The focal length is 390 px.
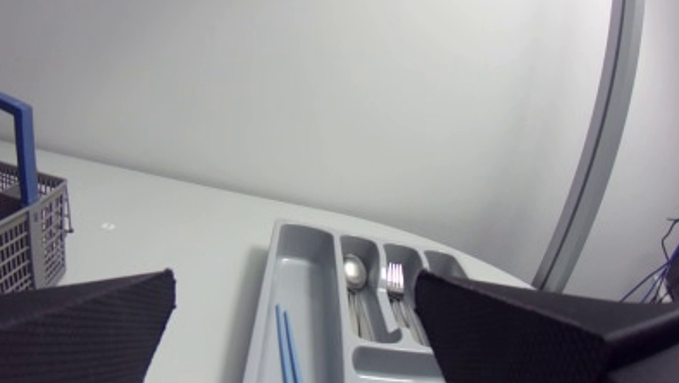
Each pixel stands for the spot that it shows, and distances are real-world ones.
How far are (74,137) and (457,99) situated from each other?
0.840 meters

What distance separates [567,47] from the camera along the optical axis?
771 millimetres

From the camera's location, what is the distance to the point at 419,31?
736mm

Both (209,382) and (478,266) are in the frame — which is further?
(478,266)

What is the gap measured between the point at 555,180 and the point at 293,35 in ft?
2.300

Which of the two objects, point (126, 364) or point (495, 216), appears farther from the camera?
point (495, 216)

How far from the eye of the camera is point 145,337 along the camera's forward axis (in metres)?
0.077

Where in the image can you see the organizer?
(255, 373)

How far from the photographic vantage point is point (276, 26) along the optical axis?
0.704m

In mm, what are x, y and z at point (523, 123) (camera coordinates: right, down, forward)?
(422, -151, 819)

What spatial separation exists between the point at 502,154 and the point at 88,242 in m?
0.821

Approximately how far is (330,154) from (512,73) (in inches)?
17.52

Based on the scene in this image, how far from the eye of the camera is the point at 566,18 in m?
0.749

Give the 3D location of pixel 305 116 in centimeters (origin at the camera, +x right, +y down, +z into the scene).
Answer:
(-6.6, -14.9, 76.7)

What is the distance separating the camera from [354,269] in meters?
0.539

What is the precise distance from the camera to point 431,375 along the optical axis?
0.362 meters

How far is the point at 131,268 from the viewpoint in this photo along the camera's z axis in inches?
16.84
